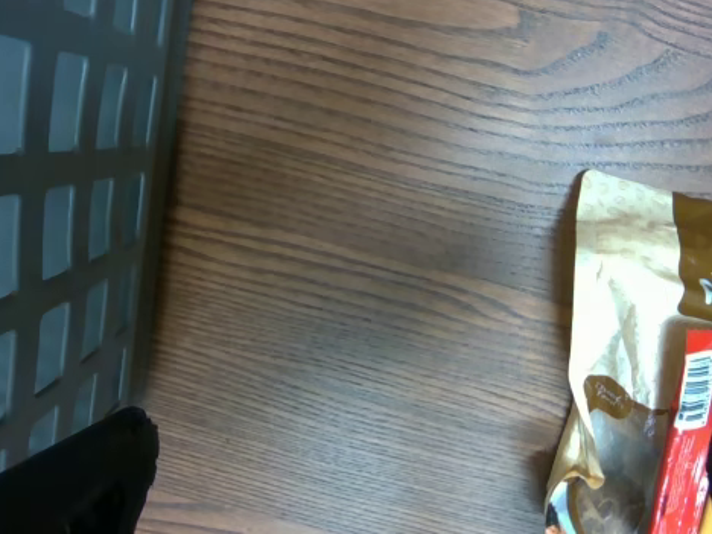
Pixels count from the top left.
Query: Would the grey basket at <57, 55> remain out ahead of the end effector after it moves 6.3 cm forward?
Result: Yes
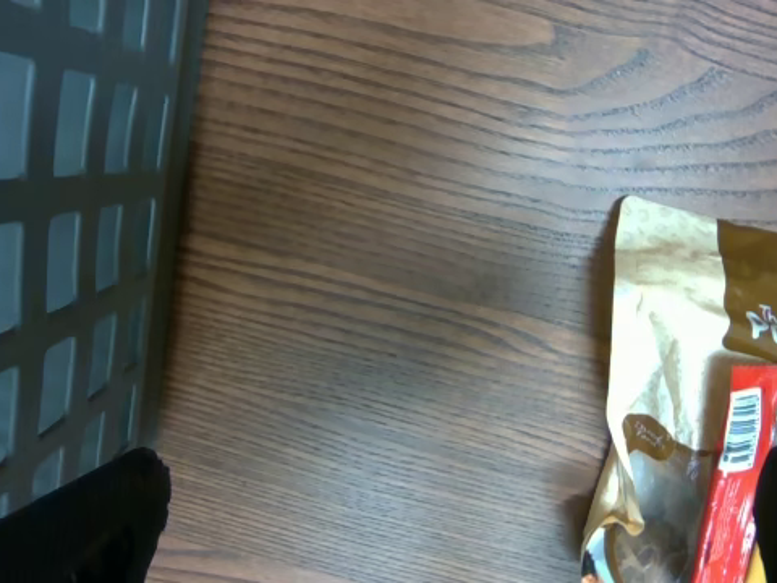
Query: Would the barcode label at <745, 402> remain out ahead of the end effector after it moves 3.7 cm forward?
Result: Yes
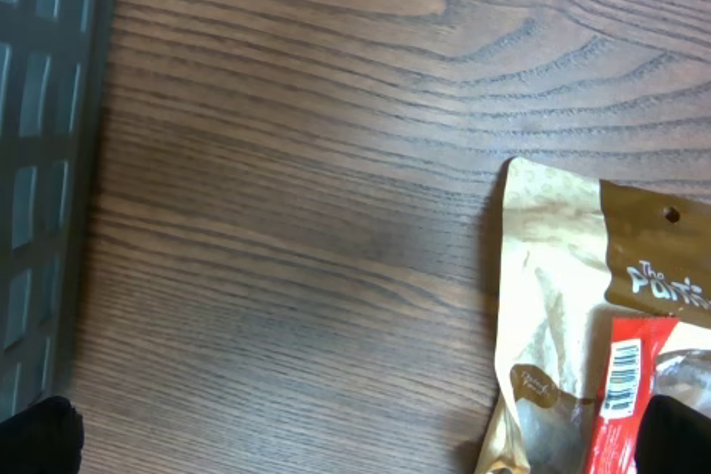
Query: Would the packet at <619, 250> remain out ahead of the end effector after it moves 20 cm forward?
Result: No
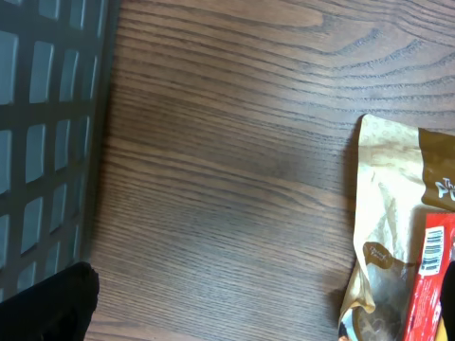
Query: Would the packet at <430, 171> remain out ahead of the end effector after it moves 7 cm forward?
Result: Yes
